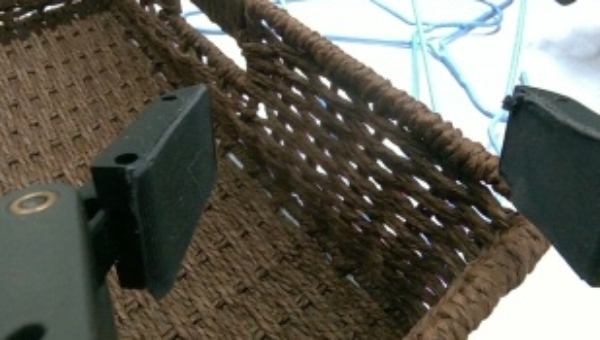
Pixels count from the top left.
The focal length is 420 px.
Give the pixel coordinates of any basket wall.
(358, 82)
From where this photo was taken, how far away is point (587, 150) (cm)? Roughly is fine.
8
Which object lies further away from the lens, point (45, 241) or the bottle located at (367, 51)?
Not visible
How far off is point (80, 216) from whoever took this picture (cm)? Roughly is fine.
7
